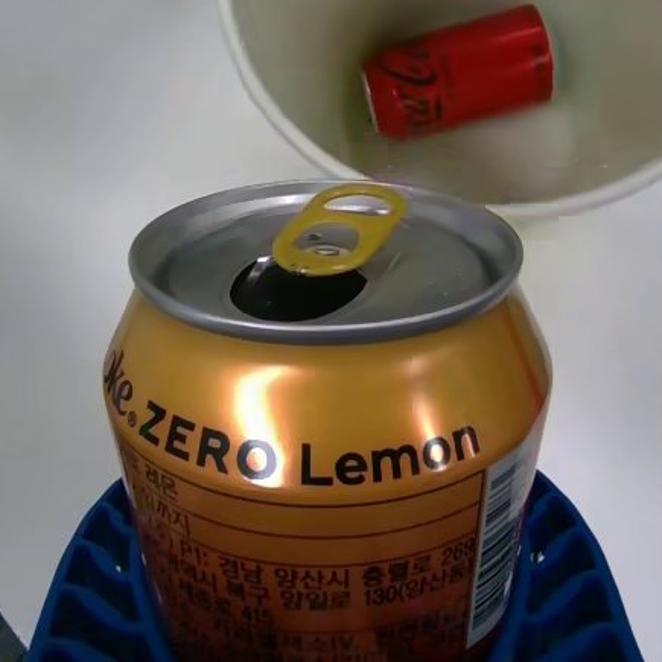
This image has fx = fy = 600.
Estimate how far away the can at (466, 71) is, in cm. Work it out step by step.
Real size ~ 11.3 cm
Edges: (369, 99), (549, 49)
Size in pixels = sqrt((549 - 369)**2 + (99 - 49)**2) = 187 px
Depth = focal length * real size / size in pixels = 600 * 11.3 / 187 = 36.3 cm
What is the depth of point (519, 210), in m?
0.19
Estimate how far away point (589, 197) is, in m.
0.19
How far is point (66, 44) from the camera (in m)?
0.51
